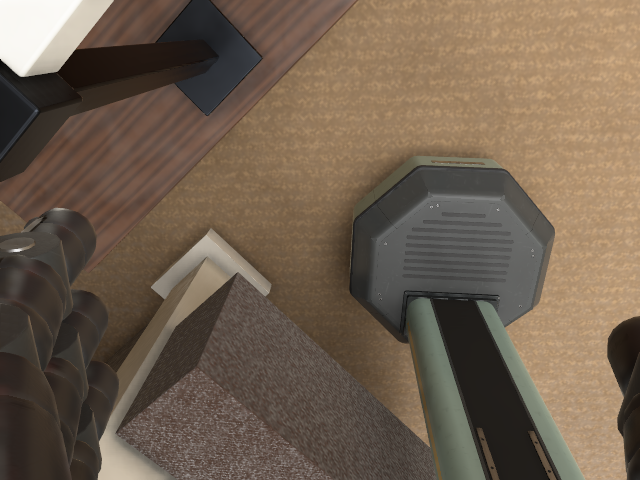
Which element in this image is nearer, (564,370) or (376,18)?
(376,18)

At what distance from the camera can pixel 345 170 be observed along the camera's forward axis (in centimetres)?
146.3

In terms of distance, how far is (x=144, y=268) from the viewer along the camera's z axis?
5.327 ft

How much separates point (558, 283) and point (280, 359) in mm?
1015

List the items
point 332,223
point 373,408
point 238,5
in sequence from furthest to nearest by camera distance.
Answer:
point 332,223
point 373,408
point 238,5

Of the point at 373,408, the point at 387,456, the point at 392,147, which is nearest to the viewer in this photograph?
the point at 387,456

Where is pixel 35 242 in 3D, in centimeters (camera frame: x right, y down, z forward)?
(-5.9, 0.1, 10.2)

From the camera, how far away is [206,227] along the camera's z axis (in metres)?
1.556

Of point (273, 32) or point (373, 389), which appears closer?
point (273, 32)

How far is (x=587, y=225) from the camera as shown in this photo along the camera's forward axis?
149.4 centimetres

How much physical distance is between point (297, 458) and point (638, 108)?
1.271 metres

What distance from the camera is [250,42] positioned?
1.927 feet

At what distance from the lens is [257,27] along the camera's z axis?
0.580 meters

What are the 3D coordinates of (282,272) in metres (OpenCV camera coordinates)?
(-0.121, 0.105, 1.605)

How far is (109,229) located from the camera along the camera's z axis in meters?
0.692

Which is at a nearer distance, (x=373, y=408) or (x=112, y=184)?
(x=112, y=184)

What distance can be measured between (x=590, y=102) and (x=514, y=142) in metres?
0.218

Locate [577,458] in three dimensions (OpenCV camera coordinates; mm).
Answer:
(962, 817, 1854)

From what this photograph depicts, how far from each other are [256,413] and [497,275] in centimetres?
75.4

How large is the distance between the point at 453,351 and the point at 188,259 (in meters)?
0.850

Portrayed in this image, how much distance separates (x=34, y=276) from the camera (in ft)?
0.299

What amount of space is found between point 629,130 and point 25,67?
5.079 feet

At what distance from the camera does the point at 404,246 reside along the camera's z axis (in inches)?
50.09
